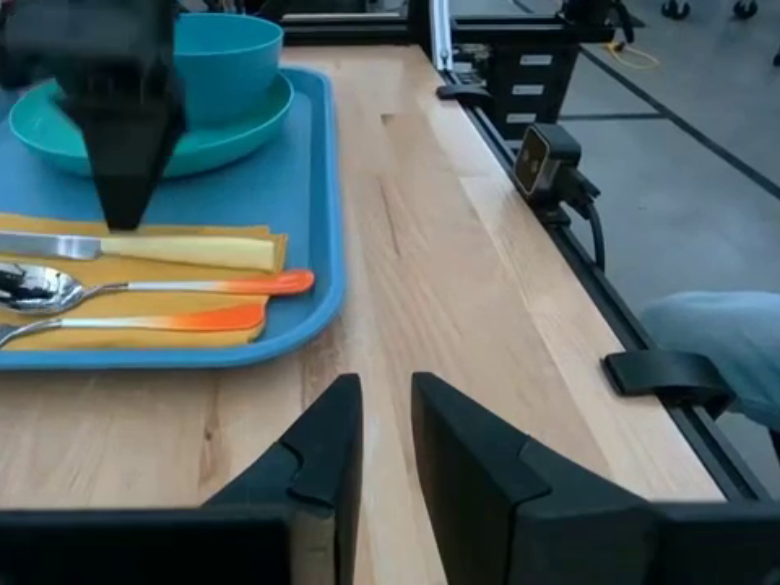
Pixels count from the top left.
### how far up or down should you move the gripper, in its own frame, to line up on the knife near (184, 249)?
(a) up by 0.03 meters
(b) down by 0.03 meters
b

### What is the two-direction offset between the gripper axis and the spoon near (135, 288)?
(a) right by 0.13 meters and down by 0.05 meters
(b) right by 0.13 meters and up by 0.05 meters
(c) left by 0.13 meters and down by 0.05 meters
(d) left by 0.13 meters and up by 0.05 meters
c

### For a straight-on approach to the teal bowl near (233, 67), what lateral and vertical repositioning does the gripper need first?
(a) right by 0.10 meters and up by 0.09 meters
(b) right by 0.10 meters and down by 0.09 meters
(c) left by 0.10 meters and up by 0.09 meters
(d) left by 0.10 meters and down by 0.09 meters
c

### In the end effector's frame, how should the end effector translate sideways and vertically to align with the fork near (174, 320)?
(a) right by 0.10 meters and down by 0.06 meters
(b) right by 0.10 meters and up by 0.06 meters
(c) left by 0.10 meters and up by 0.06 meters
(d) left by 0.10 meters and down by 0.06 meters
d

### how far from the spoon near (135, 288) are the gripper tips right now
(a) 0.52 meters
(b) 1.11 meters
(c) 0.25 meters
c

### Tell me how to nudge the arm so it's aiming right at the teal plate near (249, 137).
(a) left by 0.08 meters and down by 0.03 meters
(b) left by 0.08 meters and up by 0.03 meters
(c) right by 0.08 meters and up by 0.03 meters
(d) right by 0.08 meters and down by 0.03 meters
b

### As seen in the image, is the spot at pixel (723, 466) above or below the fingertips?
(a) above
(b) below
b

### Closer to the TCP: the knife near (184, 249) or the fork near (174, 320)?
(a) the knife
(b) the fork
b

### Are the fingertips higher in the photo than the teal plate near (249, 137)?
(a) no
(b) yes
a

